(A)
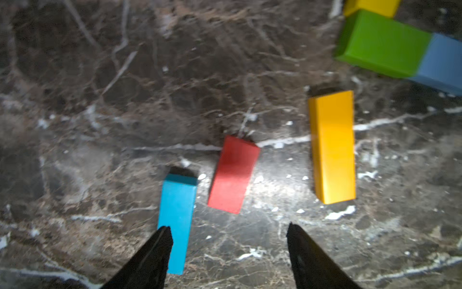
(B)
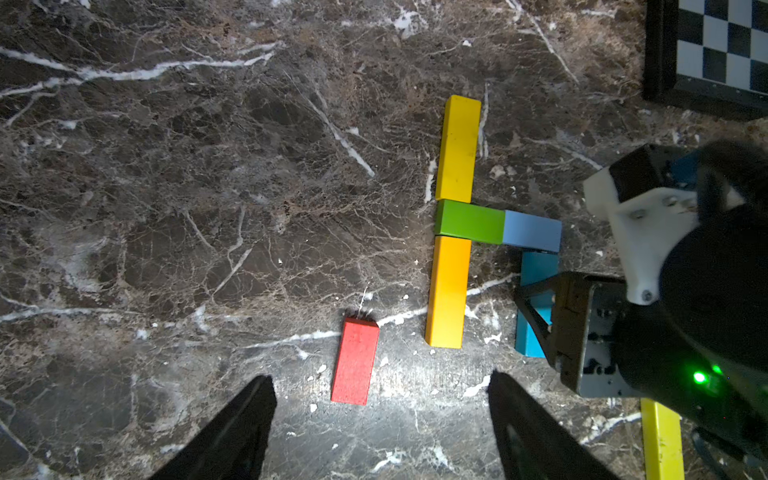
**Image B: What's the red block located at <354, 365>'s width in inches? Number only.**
1.2

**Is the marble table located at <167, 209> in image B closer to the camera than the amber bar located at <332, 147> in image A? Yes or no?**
no

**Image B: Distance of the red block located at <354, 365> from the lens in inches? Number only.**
8.7

